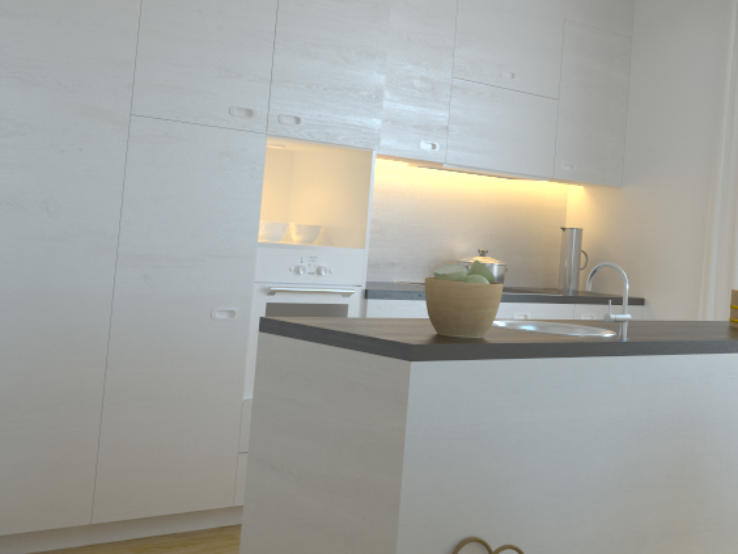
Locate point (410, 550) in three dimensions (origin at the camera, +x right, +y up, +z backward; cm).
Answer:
(10, -62, -275)

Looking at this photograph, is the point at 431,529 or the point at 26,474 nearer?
the point at 431,529

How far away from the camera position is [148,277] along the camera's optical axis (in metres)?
4.29

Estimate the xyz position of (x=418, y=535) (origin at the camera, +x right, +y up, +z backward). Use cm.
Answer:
(12, -59, -276)

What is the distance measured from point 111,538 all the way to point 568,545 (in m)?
1.95

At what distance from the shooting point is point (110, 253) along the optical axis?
13.7 ft

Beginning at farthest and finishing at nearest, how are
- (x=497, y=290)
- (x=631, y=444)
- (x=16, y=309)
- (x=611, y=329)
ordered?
(x=16, y=309) → (x=611, y=329) → (x=631, y=444) → (x=497, y=290)

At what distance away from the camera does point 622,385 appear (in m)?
3.24

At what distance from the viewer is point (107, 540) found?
14.4 ft

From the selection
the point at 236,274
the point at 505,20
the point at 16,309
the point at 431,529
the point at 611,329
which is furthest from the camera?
the point at 505,20

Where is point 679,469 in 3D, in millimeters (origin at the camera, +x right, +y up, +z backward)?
(916, -563, -3453)

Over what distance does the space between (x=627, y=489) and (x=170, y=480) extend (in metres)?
1.86

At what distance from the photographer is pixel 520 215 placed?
6.47 metres

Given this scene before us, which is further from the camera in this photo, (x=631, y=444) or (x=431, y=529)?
(x=631, y=444)

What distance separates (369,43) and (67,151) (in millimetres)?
1454

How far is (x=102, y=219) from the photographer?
4148mm

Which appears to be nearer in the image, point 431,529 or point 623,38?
point 431,529

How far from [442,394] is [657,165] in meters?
3.85

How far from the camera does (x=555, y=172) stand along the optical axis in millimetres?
6048

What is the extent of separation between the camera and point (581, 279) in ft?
21.8

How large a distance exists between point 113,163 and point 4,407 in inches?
35.6

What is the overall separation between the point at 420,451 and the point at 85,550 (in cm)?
197

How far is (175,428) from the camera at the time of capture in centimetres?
443
